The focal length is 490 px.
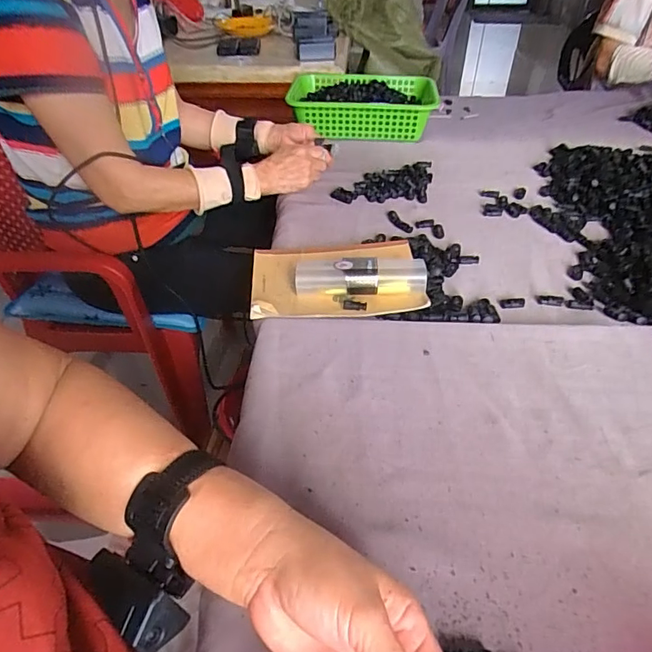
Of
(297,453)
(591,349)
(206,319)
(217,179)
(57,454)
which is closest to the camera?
(57,454)

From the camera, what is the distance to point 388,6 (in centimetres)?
198.5

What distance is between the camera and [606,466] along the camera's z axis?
1.355ft

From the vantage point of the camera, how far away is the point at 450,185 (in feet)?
2.869

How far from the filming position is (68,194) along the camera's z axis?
0.737m

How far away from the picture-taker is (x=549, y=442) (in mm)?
432

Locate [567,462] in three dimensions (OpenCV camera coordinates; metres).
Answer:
(0.205, 0.115, 0.417)

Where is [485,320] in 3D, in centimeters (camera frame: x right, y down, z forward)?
(18.1, -0.6, 56.1)

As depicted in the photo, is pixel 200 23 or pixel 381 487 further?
pixel 200 23

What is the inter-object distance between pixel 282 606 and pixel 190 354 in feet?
2.149

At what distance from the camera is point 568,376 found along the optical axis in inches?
19.39

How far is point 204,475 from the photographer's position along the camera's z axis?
297mm

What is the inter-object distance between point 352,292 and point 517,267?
0.250 metres

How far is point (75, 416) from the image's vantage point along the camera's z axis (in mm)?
311

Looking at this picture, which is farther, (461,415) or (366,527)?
(461,415)

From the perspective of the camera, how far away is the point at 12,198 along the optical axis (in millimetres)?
894

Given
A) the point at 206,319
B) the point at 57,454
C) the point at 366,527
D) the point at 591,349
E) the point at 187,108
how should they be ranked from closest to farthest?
the point at 57,454, the point at 366,527, the point at 591,349, the point at 206,319, the point at 187,108

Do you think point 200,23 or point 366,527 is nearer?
point 366,527

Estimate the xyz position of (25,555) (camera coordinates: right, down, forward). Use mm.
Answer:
(-125, 96, 202)

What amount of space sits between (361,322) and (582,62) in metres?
1.301

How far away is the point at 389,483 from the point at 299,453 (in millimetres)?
79

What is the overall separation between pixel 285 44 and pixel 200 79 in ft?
1.470

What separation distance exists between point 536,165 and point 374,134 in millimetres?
317
